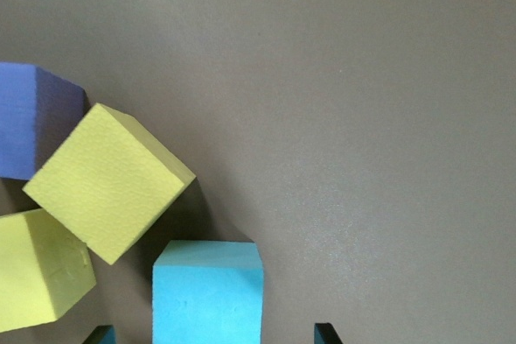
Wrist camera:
Operator: The arm sets a ruler down so it separates the yellow foam cube at (24,270) from the light blue block at (207,283). Which side of the ruler is the light blue block at (207,283) on in the image, right or left?
Robot: Right.
Operator: If you flipped this picture across its horizontal axis, on which side of the light blue block at (207,283) would the yellow foam cube at (24,270) be: right or left?
Robot: Left.
